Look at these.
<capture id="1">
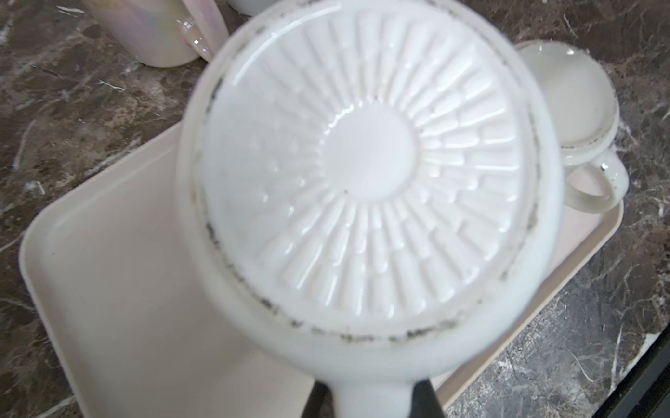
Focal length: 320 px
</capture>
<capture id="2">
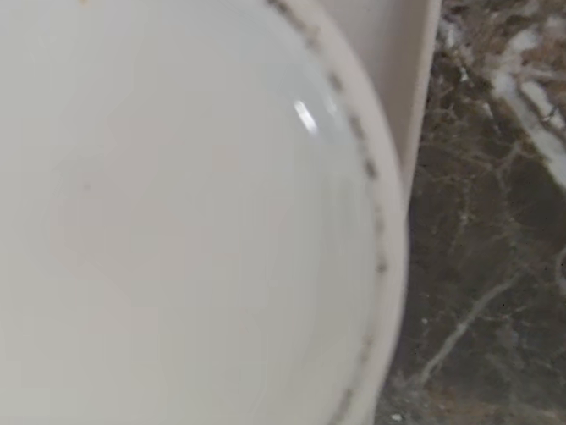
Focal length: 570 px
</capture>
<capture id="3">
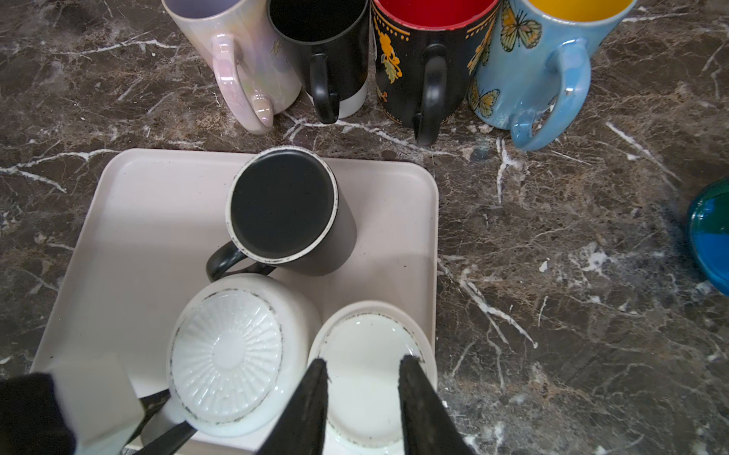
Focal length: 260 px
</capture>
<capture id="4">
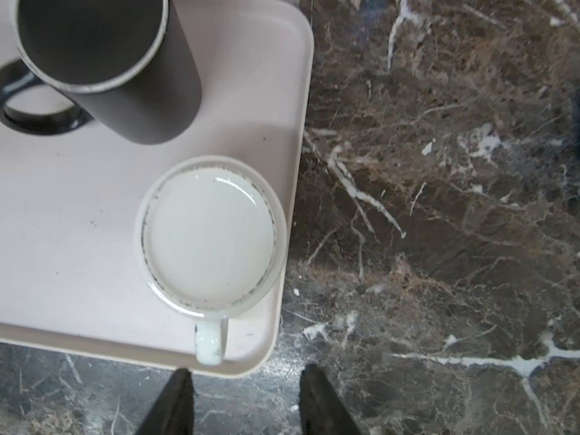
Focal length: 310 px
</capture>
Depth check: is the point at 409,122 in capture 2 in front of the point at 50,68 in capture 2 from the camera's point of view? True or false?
false
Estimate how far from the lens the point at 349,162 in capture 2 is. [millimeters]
72 millimeters
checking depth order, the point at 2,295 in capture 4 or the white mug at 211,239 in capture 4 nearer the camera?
the white mug at 211,239 in capture 4
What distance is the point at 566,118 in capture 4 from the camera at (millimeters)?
277 millimeters
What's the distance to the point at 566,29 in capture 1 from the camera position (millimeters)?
282 millimeters
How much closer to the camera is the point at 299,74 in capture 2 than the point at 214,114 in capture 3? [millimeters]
249 millimeters
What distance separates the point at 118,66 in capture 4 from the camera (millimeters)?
136 millimeters
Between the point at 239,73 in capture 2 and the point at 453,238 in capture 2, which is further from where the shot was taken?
the point at 453,238 in capture 2
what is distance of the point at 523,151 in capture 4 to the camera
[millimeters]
271 millimeters
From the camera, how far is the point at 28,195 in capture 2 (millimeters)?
59 millimeters
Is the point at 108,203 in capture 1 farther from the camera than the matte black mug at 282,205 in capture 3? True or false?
true
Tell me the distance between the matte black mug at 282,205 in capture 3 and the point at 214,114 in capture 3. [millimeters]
229 millimeters
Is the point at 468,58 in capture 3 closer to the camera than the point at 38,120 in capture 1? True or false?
true
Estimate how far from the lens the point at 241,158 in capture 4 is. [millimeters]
238 millimeters
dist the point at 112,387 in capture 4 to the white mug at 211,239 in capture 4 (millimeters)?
163 millimeters
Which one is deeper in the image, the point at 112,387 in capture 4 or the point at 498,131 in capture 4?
the point at 498,131 in capture 4
